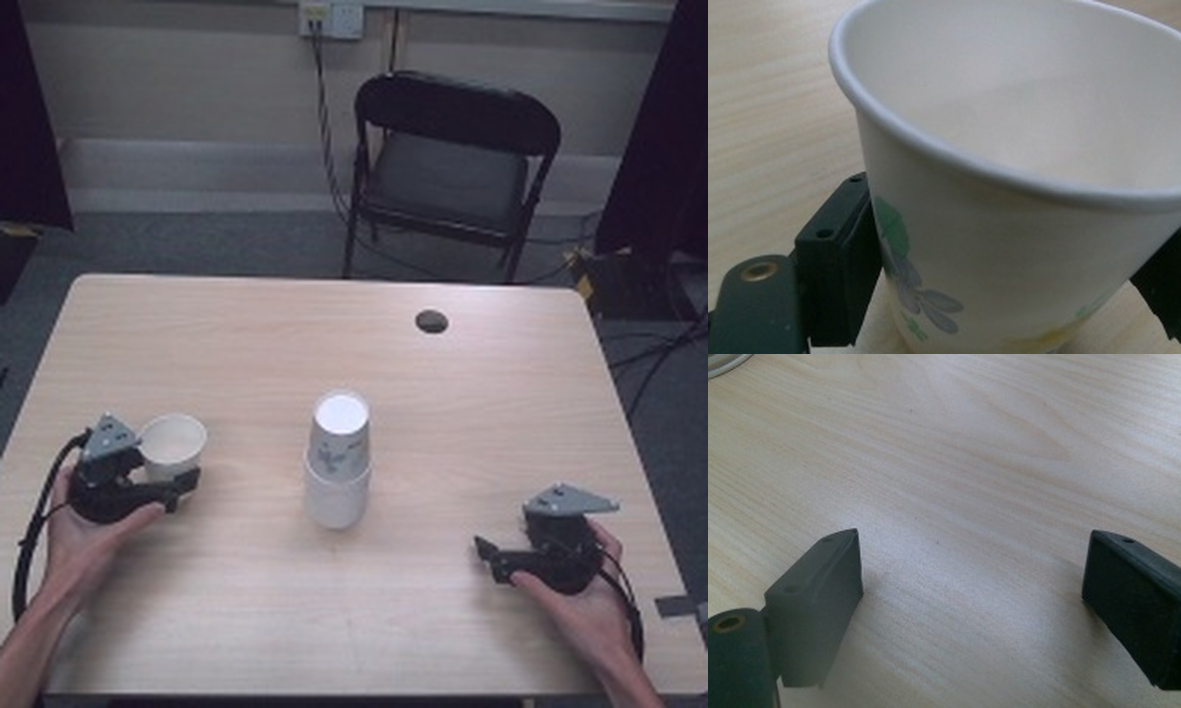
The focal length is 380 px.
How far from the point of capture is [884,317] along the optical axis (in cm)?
12.0

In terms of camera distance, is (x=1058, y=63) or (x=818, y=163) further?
(x=818, y=163)

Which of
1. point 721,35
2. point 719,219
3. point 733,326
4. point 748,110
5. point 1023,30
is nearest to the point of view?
point 733,326

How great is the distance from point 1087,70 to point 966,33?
0.030 m

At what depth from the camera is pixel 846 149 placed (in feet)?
0.521

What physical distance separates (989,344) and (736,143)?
13.4cm

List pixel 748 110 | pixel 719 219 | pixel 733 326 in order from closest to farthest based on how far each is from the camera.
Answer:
pixel 733 326 → pixel 719 219 → pixel 748 110

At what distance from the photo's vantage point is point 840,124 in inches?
6.59

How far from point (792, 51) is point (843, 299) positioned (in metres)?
0.163

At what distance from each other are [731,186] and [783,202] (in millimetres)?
22

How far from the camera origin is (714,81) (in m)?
0.178

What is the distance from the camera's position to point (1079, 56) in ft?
0.284

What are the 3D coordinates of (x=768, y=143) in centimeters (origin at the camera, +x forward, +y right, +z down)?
(15.8, -7.2, -1.4)

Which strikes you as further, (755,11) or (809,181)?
(755,11)

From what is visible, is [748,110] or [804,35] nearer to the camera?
[748,110]

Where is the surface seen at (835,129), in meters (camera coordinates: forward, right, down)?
(0.165, -0.047, -0.021)

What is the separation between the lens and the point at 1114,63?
0.082 m

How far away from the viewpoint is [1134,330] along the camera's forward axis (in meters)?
0.121

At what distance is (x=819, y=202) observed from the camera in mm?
143

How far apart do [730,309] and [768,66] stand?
15.9cm

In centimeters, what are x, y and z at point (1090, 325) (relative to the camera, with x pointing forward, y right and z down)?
(12.2, 4.8, 4.9)

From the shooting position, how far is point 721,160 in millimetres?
152
